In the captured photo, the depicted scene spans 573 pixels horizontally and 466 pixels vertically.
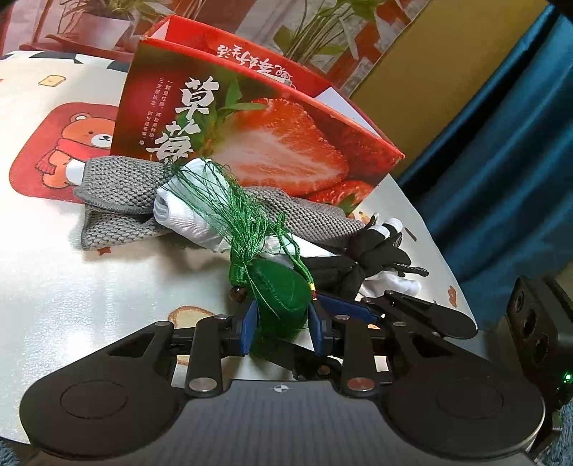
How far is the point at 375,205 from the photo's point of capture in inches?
18.28

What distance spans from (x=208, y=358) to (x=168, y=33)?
394 mm

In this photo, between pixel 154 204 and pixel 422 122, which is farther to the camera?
pixel 422 122

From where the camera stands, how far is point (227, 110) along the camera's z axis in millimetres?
189

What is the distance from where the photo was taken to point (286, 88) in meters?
0.186

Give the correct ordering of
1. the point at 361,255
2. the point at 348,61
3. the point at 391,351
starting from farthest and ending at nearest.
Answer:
the point at 348,61
the point at 361,255
the point at 391,351

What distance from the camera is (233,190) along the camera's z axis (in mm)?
167

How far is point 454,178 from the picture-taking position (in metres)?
0.542

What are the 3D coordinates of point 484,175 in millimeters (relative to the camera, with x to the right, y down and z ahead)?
(452, -141, 457)

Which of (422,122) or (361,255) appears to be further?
(422,122)

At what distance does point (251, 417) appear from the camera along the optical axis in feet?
0.155

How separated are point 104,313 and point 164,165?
0.379 ft

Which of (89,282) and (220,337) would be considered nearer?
(220,337)

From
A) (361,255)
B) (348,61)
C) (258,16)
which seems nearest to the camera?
(361,255)

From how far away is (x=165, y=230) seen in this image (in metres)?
0.177

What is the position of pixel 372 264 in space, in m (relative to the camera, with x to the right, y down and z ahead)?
(0.088, 0.025, 0.250)

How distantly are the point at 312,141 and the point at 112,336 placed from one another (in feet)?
0.732

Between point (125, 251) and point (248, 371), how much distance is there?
0.118 m

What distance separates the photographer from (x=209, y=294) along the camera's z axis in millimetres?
183

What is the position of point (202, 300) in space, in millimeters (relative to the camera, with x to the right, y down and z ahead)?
(-56, 43, 177)

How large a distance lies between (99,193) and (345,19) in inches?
27.02

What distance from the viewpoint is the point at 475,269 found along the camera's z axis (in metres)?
0.499

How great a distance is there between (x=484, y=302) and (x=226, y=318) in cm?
62.7
